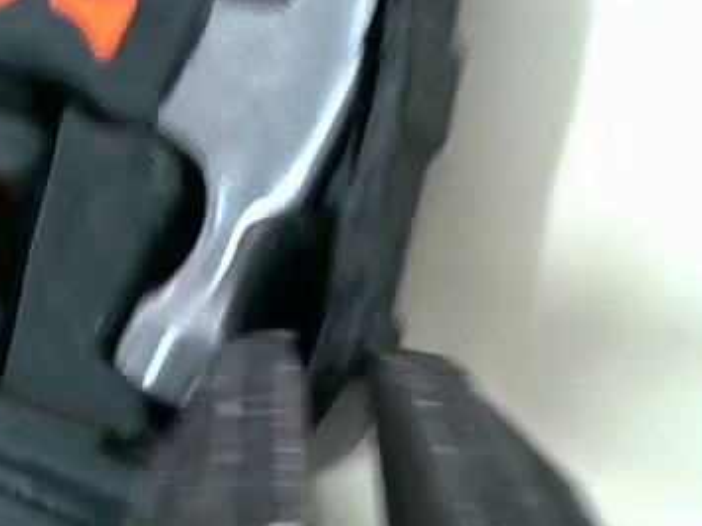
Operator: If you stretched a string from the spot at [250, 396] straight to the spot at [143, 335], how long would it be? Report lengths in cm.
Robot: That's roughly 4.5 centimetres.
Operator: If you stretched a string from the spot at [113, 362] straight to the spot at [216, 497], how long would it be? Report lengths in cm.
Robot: That's roughly 7.0 centimetres.
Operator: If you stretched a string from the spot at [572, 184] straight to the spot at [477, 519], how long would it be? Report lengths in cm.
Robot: That's roughly 7.5 centimetres.
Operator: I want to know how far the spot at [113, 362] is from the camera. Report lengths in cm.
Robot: Close to 12.9 centimetres.
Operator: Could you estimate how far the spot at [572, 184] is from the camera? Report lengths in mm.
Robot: The spot at [572, 184] sits about 129 millimetres away.
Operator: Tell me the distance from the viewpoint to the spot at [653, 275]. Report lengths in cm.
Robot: Around 12.1 centimetres.
